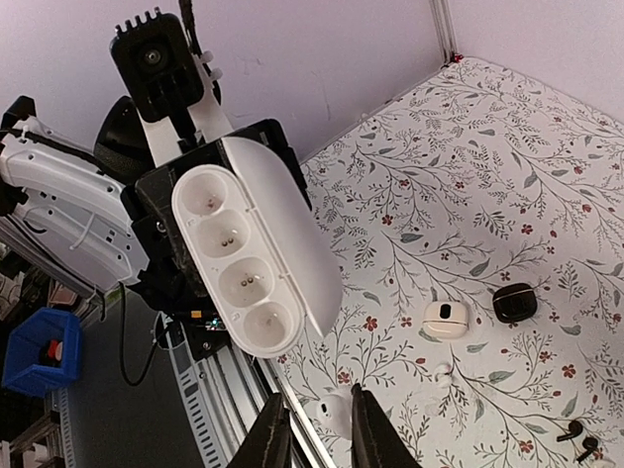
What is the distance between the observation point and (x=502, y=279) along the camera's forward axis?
37.6cm

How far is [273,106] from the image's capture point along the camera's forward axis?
632 mm

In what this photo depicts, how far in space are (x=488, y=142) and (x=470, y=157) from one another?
49 mm

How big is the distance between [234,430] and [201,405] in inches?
2.78

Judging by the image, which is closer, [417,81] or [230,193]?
[230,193]

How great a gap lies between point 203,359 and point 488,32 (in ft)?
2.759

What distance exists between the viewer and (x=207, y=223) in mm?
101

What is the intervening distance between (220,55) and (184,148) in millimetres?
449

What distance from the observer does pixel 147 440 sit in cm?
42.8

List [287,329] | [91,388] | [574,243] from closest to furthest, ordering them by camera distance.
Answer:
[287,329] < [574,243] < [91,388]

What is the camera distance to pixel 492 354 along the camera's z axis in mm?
332

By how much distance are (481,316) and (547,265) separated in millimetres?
112

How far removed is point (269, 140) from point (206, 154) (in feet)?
0.140

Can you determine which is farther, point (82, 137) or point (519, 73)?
point (519, 73)

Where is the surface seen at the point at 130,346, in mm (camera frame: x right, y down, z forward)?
(-346, 215, 556)

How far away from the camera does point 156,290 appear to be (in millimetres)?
431

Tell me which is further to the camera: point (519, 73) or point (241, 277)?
point (519, 73)

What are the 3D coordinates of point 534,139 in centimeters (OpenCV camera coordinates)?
(37.5, -16.0, 47.0)

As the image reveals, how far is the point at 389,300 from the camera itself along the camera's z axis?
426 mm

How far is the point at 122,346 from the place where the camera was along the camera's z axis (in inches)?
22.21

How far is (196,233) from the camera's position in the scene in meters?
0.099

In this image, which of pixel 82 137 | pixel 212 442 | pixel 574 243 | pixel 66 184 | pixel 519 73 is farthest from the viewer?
pixel 519 73

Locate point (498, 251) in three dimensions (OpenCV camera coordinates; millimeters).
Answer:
(246, 24, 399)
